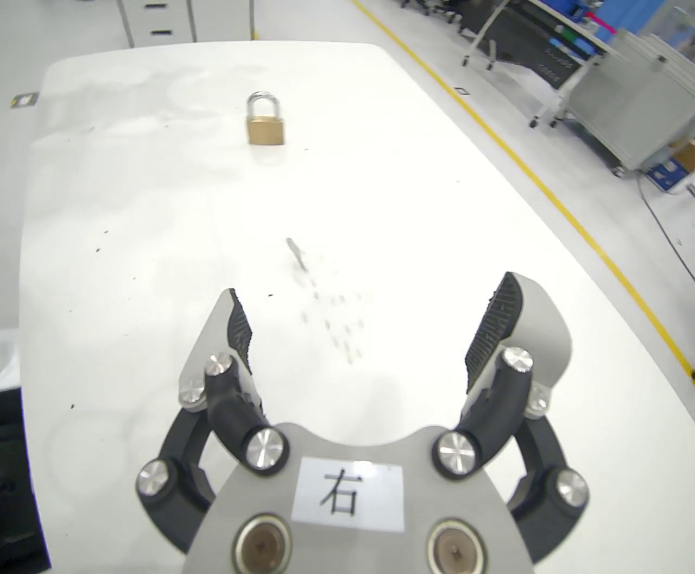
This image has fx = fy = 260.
Prompt: What's the camera's distance to the key at (297, 254), in m? Tell me briefly.
Response: Close to 0.261 m.

Prompt: What's the camera's distance to the padlock at (266, 125), in m? Tell me briefly.
Response: Close to 0.310 m.

Prompt: What's the camera's distance to the spot at pixel (334, 242), in m? Tell me briefly.
Response: Close to 0.276 m.

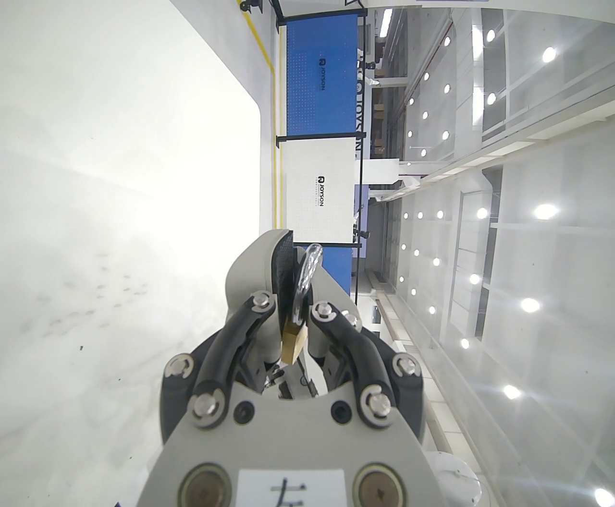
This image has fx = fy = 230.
Prompt: What's the camera's distance to the spot at pixel (375, 153), in m? Tell me briefly.
Response: Close to 9.027 m.

Prompt: What's the camera's distance to the spot at pixel (517, 368), in m? Tell me briefly.
Response: Close to 5.005 m.

Prompt: What's the camera's distance to the spot at pixel (482, 371), in m? Tell me briefly.
Response: Close to 5.987 m.

